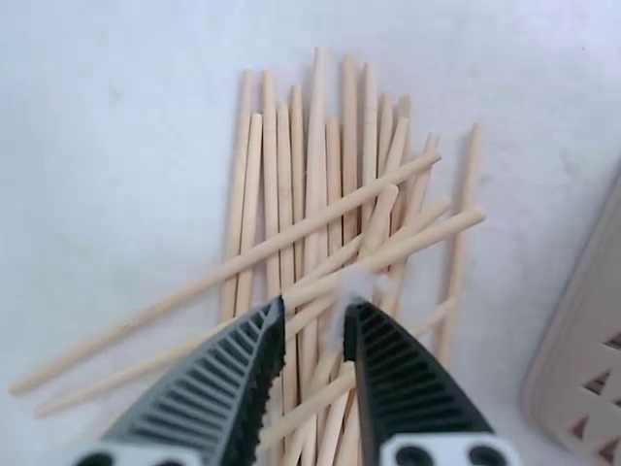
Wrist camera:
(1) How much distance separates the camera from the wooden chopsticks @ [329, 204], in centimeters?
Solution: The camera is 17.1 centimeters from the wooden chopsticks @ [329, 204].
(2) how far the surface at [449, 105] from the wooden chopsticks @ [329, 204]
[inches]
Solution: The distance is about 2.5 inches.
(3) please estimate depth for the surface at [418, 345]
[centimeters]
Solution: 10.8 centimeters.
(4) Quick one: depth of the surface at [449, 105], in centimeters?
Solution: Estimated at 17.5 centimeters.
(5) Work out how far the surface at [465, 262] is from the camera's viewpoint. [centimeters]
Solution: 17.3 centimeters or so.
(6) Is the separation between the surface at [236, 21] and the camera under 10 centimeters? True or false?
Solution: false
